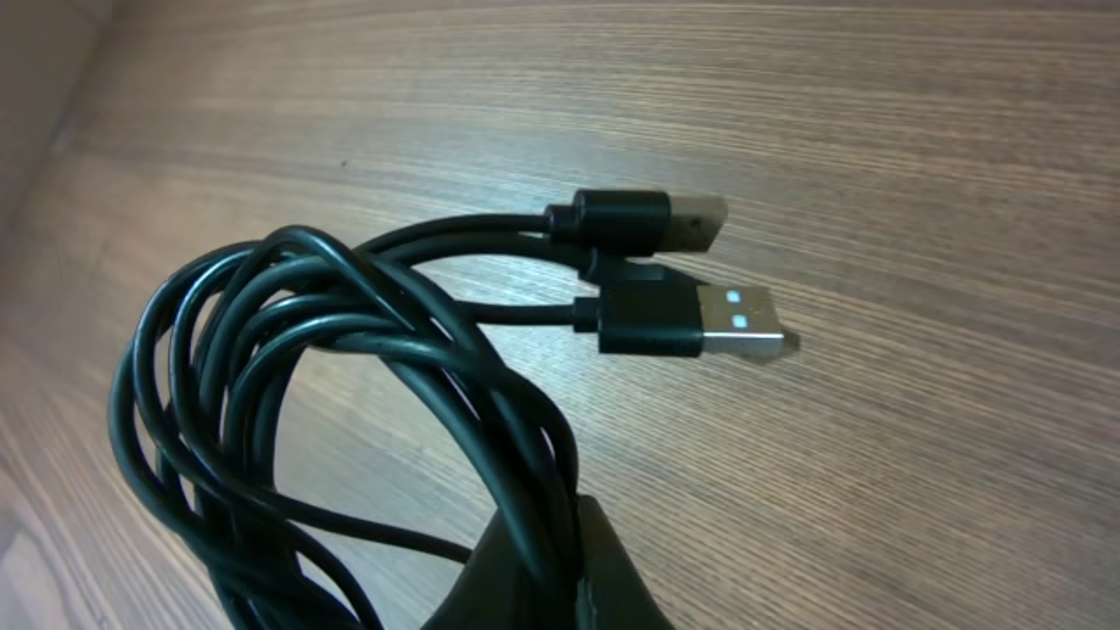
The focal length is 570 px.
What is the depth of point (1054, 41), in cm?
21.7
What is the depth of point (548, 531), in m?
0.078
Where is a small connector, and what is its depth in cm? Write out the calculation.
Position in the image: (616, 221)
Edge pixels: (550, 221), (721, 225)
Apparent size = sqrt((721 - 550)**2 + (225 - 221)**2) = 171 px
Physical size ~ 3.1 cm
Distance from the camera = focal length * physical size / apparent size = 570 * 3.1 / 171 = 10.3 cm
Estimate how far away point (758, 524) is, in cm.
22.4
